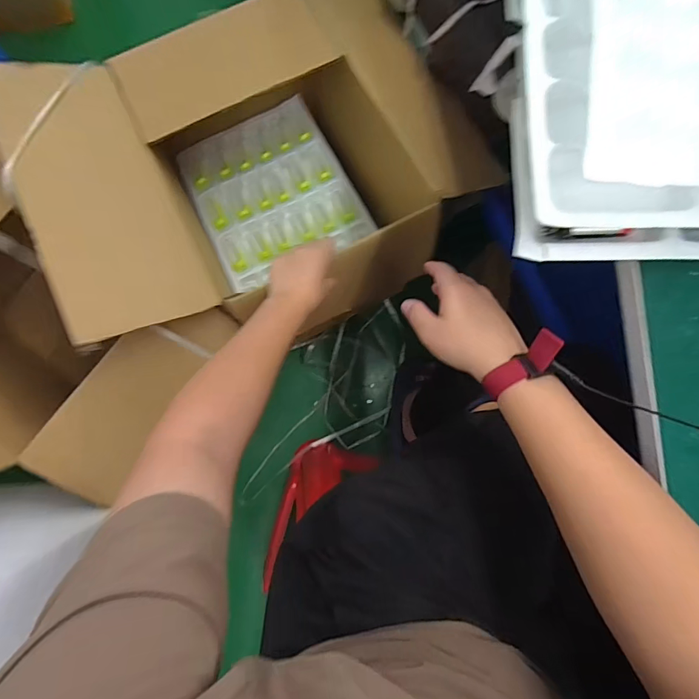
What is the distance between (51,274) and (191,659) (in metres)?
0.522

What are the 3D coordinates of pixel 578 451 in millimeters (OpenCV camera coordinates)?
(167, 74, 308)

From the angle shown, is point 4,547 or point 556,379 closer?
point 556,379

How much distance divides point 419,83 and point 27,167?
2.068 feet

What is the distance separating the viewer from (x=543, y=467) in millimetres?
323

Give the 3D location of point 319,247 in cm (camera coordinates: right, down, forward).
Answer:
(-4.4, -14.7, 59.2)

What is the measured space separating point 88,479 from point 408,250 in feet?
2.086

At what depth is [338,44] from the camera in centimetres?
70.7

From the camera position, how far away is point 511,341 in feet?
1.178

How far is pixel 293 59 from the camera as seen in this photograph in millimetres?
717

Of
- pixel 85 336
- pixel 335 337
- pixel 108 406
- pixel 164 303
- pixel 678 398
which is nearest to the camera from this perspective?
pixel 678 398

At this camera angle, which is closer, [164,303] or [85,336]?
[85,336]

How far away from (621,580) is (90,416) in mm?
680

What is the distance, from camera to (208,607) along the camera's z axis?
0.229m

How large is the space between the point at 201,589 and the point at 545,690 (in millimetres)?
327

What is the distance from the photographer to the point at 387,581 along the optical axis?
42.4 centimetres

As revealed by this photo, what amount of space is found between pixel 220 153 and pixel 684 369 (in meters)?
0.942

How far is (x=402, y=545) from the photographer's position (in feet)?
1.448

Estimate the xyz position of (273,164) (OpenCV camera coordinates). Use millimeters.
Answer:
(-173, -417, 921)

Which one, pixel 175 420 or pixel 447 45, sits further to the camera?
pixel 447 45

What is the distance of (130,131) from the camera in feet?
2.152

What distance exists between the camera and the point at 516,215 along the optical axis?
32.6 centimetres

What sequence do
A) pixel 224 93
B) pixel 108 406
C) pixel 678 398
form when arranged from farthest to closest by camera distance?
pixel 224 93
pixel 108 406
pixel 678 398
